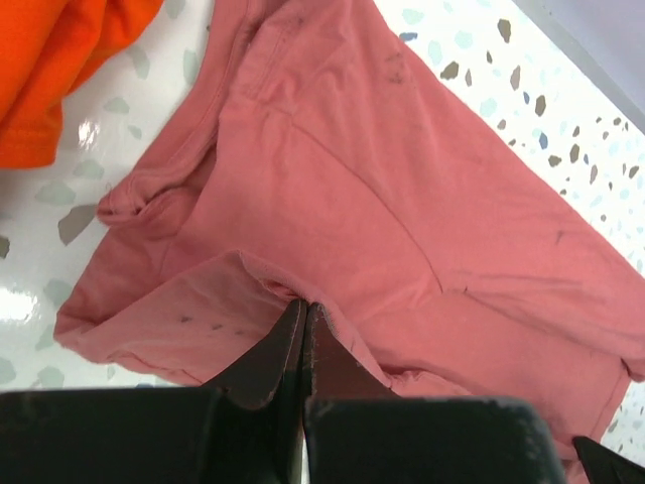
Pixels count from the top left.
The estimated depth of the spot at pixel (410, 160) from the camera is 0.30 m.
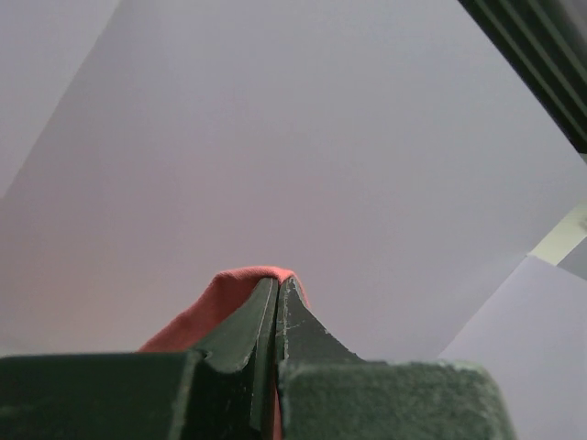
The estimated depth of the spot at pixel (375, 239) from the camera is 0.91 m.
